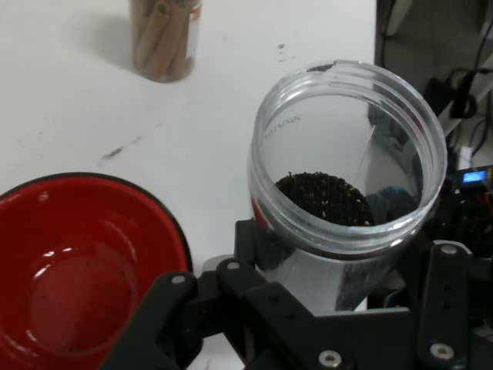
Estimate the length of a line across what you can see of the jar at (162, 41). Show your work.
Physical size: about 6.0 cm
Opposite edges: (132, 41), (196, 41)
Size in pixels = 196 - 132 = 64 px
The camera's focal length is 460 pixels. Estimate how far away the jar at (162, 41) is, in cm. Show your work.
Depth = focal length * physical size / size in pixels = 460 * 6.0 / 64 = 43.1 cm
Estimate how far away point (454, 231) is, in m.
0.725
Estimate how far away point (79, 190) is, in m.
0.334
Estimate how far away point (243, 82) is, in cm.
47.8
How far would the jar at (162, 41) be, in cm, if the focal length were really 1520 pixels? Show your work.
Depth = focal length * physical size / size in pixels = 1520 * 6.0 / 64 = 142.5 cm
